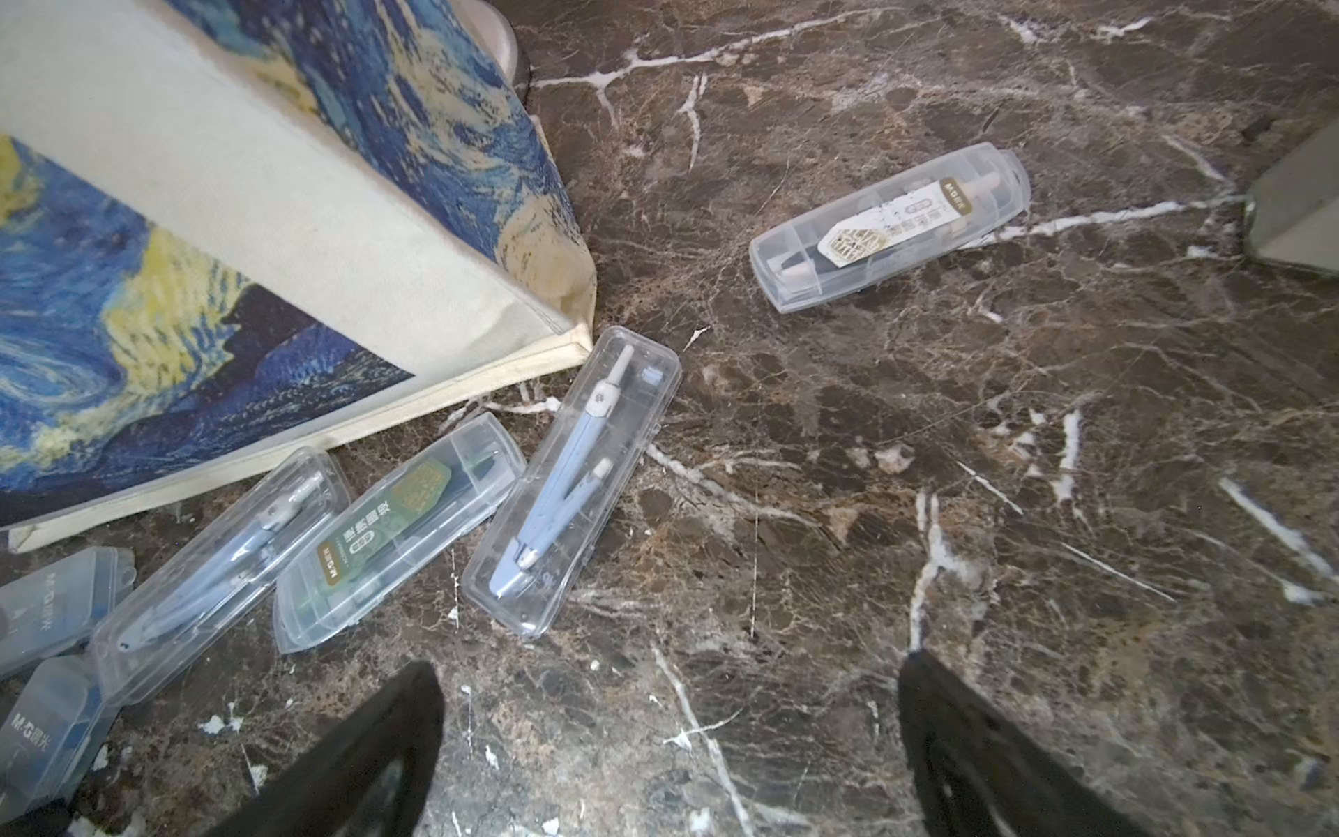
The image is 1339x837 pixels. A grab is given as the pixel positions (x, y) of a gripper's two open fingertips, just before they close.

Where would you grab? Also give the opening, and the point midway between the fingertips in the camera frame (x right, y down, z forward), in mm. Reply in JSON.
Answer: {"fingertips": [[858, 179], [918, 301]], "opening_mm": 74, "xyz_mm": [113, -85, 240]}

